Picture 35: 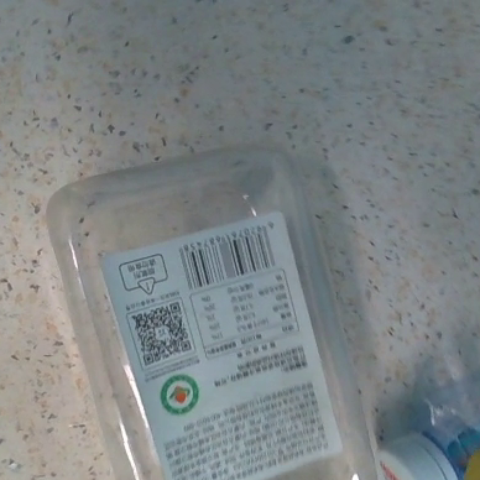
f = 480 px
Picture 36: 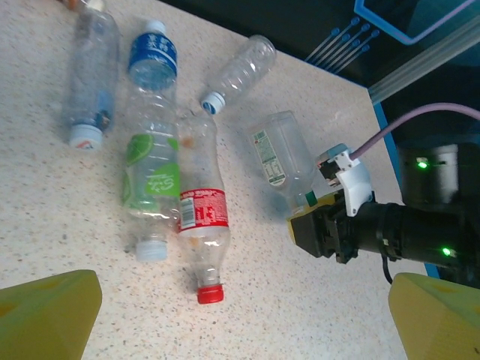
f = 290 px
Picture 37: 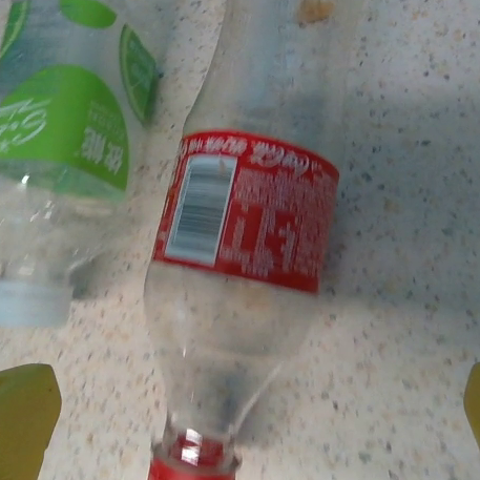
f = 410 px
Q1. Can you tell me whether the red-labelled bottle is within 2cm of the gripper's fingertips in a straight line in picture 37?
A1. No

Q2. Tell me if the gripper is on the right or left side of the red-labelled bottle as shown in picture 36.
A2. right

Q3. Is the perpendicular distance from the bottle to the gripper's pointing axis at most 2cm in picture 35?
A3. Yes

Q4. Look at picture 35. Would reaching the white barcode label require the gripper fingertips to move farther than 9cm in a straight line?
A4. No

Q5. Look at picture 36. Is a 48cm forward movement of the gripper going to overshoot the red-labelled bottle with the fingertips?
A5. Yes

